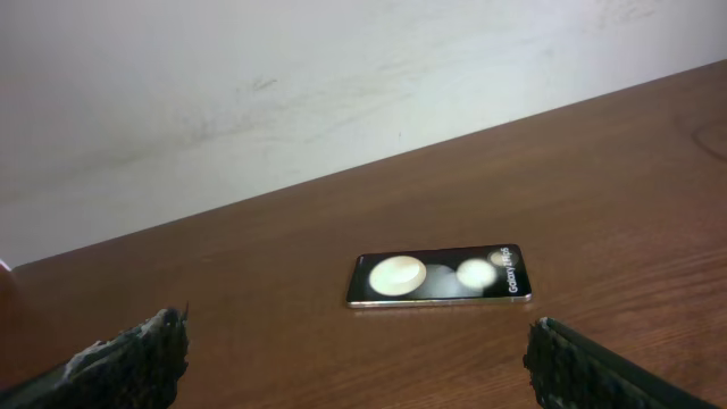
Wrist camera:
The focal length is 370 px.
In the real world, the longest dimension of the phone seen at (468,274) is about 164 mm.
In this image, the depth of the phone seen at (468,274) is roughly 340 mm.
